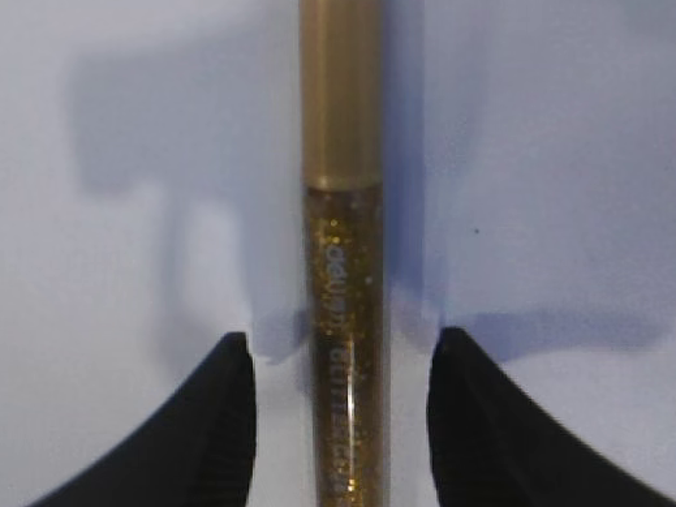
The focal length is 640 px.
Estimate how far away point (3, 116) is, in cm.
12.5
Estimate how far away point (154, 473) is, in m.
0.074
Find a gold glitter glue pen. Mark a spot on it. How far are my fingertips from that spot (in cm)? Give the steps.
Where the fingertips would meet: pixel (337, 347), depth ≈ 12.1 cm
Gold glitter glue pen: pixel (339, 9), depth ≈ 9.9 cm
Ahead = object depth - fingertip depth = 9.9 - 12.1 = -2.2 cm
Right of the fingertips ≈ 0.0 cm
Down from the fingertips ≈ -5.7 cm
Distance = √(ahead² + right² + down²) = √((-2.2)² + 0.0² + (-5.7)²) = 6.1 cm
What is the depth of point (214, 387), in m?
0.094
